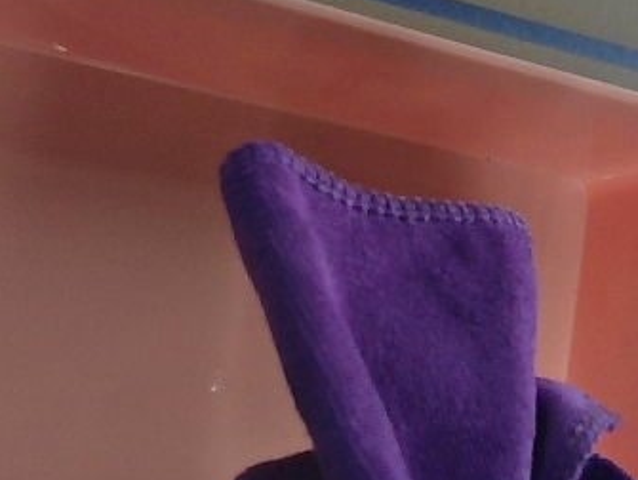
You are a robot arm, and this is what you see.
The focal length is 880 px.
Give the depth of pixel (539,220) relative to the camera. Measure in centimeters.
38.2
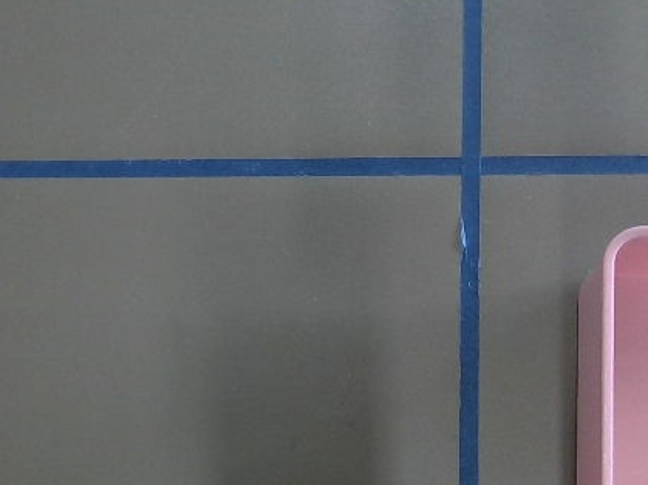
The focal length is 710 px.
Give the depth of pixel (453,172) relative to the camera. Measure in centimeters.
38.2
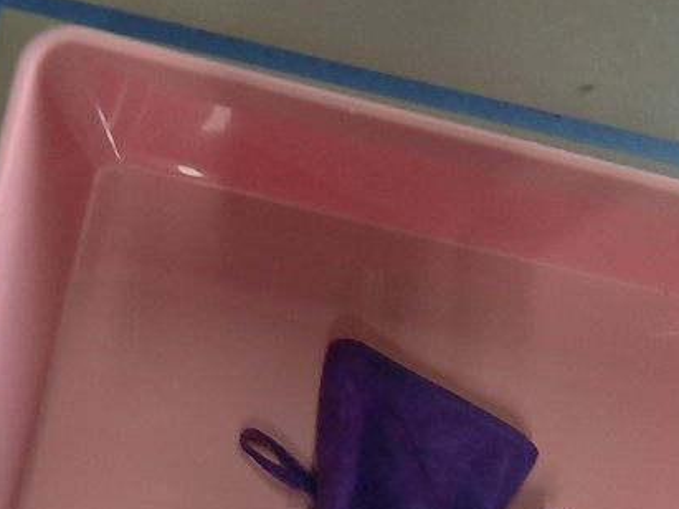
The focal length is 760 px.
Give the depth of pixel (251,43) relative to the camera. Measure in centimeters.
32.6
